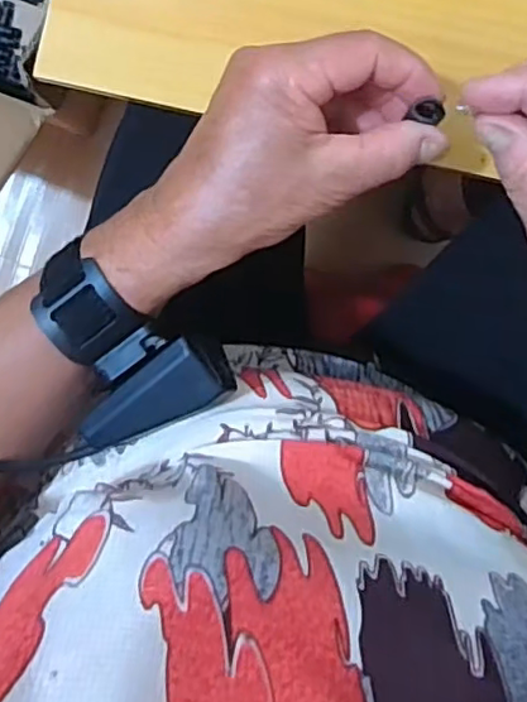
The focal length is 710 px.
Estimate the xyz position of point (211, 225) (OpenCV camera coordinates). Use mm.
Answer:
(-22, -51, 278)

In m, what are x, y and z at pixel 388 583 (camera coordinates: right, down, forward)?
(0.038, 0.072, 0.257)

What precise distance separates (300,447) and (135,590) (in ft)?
0.361

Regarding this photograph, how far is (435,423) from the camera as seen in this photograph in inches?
14.16

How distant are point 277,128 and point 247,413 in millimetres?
134

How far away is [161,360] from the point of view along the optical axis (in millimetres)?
308

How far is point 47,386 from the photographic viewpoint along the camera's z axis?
1.050 feet

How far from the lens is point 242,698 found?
0.216m

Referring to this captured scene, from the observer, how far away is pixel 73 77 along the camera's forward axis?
341mm

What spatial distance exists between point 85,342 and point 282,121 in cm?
12.3

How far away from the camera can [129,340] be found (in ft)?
1.029

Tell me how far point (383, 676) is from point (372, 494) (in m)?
0.082

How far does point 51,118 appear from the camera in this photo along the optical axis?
2.118 ft

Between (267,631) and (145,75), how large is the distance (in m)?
0.263

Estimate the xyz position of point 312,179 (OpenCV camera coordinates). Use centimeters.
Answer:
(1.8, -6.8, 27.4)

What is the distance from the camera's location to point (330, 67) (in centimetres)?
26.2

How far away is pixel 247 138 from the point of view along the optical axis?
0.265 m

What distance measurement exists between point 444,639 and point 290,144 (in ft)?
0.557
